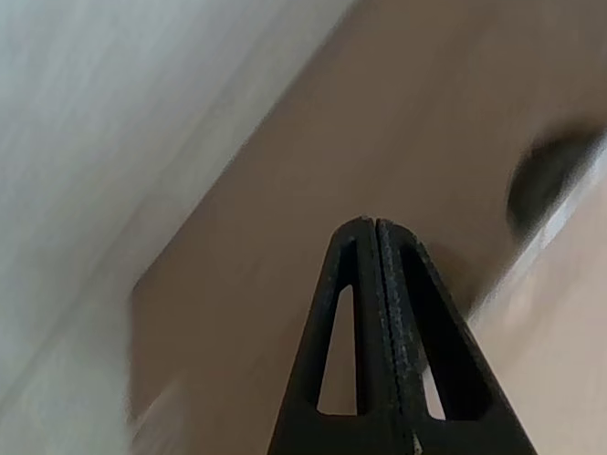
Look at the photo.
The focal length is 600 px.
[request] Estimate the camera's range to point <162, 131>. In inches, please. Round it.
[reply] approx. 10 inches
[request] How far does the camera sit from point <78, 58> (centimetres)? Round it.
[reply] approx. 24 centimetres
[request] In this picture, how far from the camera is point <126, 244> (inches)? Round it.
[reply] approx. 11 inches
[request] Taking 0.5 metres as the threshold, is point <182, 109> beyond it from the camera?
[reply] no
